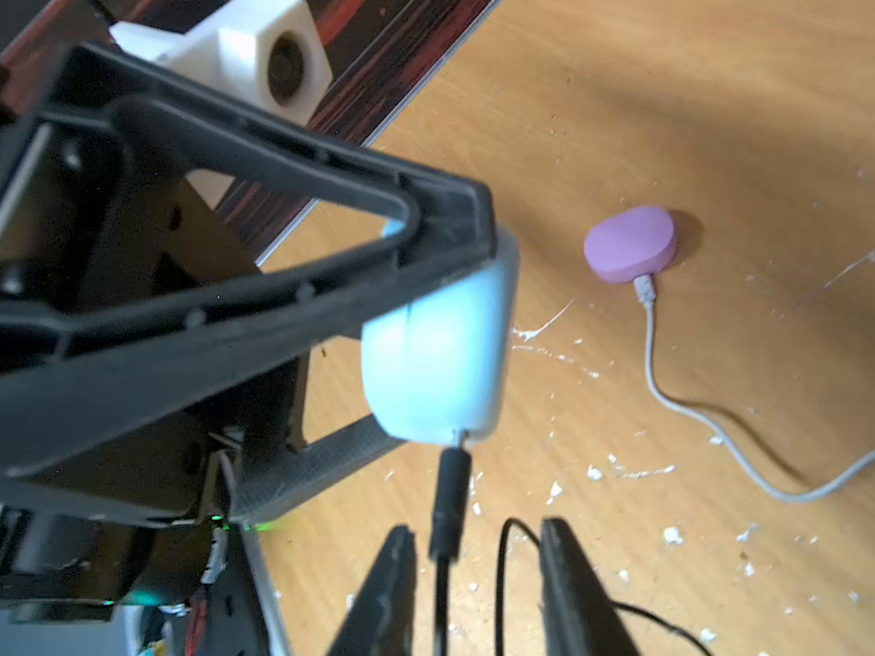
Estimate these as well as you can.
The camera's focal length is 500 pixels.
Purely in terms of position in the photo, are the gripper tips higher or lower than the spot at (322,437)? lower
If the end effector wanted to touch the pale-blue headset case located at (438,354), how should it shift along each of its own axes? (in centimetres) left: 0.5cm, up: 3.6cm, forward: 0.8cm
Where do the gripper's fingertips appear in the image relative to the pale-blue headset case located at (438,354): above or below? below
